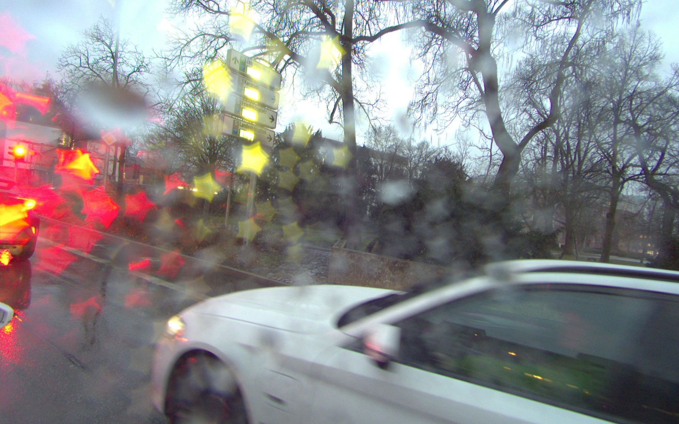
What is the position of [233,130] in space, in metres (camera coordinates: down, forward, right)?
(-2.37, 9.48, -2.93)

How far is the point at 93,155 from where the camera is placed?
1367 centimetres

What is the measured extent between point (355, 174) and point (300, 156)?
13032 mm

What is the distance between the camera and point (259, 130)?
10146mm

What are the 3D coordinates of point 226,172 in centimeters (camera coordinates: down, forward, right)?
(-510, 3776, -1243)

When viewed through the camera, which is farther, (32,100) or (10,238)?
(32,100)

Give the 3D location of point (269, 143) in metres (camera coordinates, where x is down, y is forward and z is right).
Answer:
(-2.24, 10.48, -2.14)

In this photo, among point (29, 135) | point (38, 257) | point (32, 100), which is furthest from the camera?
point (29, 135)

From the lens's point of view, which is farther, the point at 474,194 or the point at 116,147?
the point at 116,147

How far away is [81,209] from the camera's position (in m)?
16.1

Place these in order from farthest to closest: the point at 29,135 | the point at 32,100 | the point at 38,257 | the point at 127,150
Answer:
the point at 29,135 > the point at 127,150 > the point at 32,100 > the point at 38,257

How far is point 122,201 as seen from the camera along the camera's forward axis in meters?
14.5

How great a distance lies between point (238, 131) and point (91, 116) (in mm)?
7972

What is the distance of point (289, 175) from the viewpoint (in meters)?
32.1

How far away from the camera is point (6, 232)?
598 centimetres

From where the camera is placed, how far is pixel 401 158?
4435cm

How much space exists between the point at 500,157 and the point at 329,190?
25.6 meters

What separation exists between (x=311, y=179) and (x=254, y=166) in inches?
233

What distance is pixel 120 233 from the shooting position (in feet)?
40.2

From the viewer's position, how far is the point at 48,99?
41.3 ft

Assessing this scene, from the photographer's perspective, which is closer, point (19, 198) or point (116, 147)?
point (19, 198)

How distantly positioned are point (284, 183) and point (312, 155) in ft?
14.9

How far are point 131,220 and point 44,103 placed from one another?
497cm
